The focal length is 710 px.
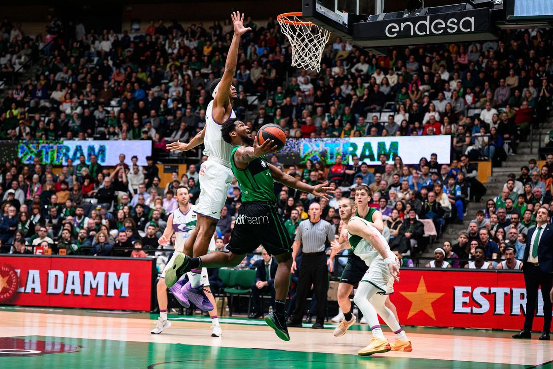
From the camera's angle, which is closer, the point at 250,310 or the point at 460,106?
the point at 250,310

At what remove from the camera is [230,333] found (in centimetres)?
1100

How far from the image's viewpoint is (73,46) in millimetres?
28844

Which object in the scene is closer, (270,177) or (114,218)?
(270,177)

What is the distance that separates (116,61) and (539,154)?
16.3 meters

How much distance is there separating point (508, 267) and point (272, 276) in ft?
15.2

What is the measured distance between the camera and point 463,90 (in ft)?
67.0

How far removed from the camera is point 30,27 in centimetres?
3225

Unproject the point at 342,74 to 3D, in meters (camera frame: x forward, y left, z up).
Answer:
(22.62, -2.12, 3.52)

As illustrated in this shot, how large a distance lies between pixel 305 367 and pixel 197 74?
61.0 feet

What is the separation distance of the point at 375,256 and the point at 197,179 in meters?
11.4

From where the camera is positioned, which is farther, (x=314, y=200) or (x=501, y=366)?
(x=314, y=200)

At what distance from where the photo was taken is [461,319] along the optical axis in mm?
13273

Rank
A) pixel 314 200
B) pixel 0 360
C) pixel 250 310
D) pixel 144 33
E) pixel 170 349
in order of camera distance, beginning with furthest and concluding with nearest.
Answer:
pixel 144 33, pixel 314 200, pixel 250 310, pixel 170 349, pixel 0 360

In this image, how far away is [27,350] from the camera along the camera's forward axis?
26.3 ft

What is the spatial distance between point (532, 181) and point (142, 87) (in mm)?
14404

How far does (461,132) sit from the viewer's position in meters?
18.7

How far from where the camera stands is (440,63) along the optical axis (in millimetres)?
21500

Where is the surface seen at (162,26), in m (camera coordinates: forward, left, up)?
(28.23, 4.56, 6.31)

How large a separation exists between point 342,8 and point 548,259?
18.5 feet

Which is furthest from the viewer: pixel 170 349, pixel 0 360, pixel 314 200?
pixel 314 200

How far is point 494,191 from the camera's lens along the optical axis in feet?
59.3

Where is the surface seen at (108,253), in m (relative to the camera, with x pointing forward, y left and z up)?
(16.33, 3.87, -1.60)
